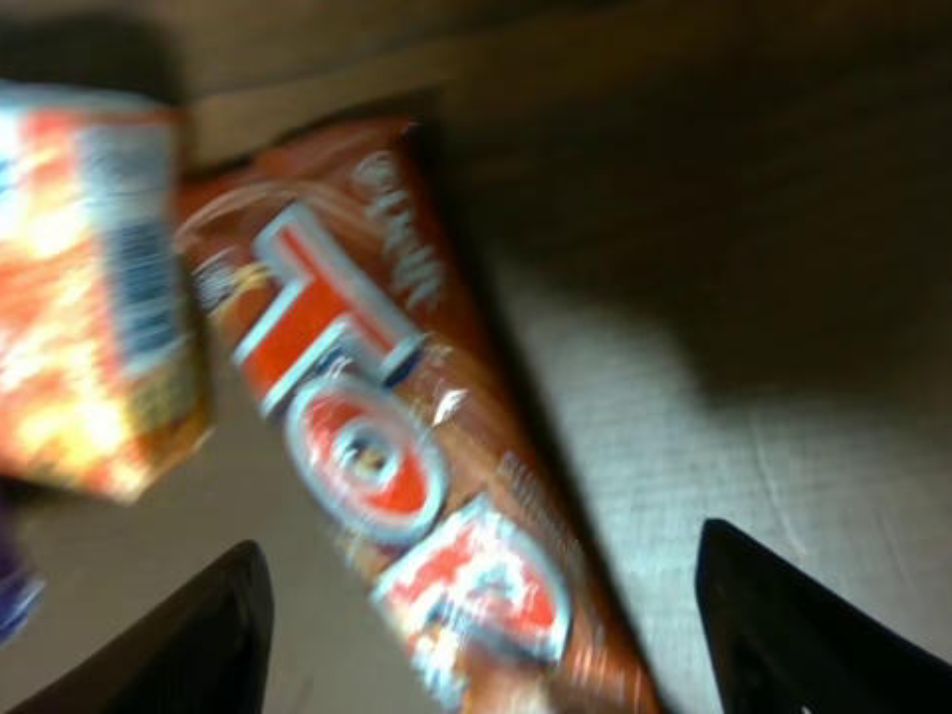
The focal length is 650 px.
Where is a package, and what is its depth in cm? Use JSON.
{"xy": [10, 177], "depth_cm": 11.0}
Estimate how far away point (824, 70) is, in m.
0.096
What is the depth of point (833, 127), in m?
0.097
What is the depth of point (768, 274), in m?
0.106
